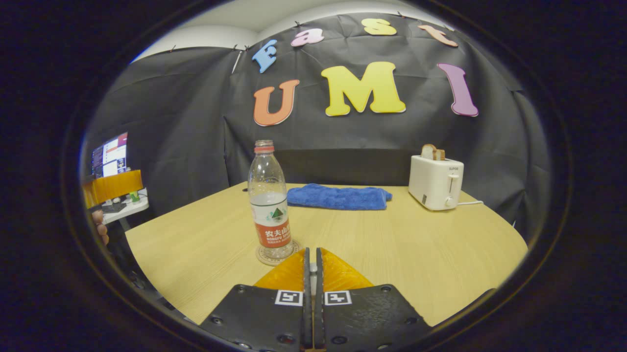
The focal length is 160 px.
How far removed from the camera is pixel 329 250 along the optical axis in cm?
30.4

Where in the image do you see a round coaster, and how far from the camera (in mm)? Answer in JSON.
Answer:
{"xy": [264, 259], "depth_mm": 270}

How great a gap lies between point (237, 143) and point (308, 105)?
0.56 m

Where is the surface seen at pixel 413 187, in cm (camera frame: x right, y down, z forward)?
(39.4, -1.3, 53.3)

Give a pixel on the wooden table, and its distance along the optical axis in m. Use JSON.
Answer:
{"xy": [417, 244], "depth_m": 0.272}

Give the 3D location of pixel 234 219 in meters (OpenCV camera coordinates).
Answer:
(-0.235, 0.102, 0.457)

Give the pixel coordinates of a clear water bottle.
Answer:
(268, 205)

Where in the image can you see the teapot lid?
(312, 267)

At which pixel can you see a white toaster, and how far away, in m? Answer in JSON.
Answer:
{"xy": [436, 181], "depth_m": 0.365}

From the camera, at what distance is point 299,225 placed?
42.0 centimetres

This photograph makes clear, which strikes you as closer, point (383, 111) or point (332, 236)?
point (332, 236)

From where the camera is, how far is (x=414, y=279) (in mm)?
182

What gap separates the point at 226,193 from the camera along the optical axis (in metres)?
0.76

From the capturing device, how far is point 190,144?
31.30 inches

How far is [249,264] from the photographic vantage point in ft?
0.85

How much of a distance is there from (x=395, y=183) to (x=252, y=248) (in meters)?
0.66

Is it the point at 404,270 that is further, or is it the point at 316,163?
the point at 316,163

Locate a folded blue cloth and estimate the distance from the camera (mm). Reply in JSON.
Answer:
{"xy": [338, 197], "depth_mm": 572}

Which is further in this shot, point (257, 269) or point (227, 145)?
point (227, 145)

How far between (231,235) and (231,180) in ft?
2.76

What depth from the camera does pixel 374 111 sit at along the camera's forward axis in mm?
585

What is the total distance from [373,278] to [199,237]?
0.42m

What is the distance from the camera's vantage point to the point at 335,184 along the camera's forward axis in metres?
0.81
